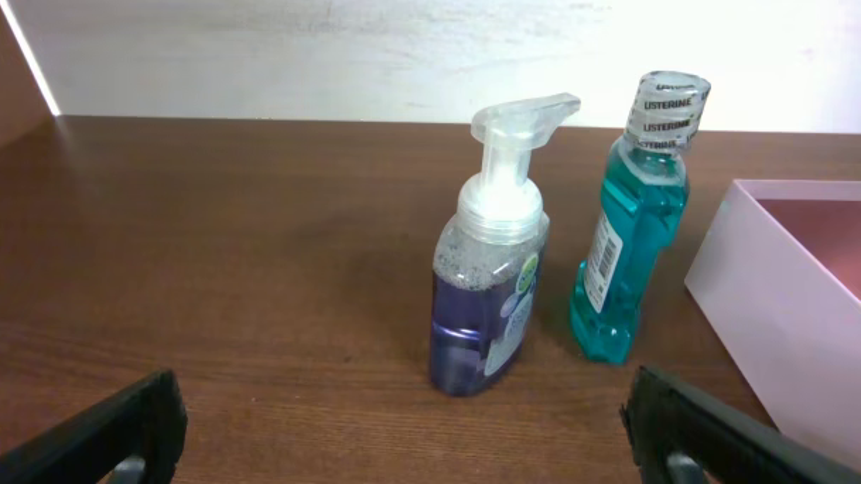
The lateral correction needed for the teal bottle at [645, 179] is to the right.
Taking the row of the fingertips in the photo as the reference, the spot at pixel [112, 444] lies below it.
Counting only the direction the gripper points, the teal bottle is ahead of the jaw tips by 0.148 m.
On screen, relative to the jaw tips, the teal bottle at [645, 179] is higher.
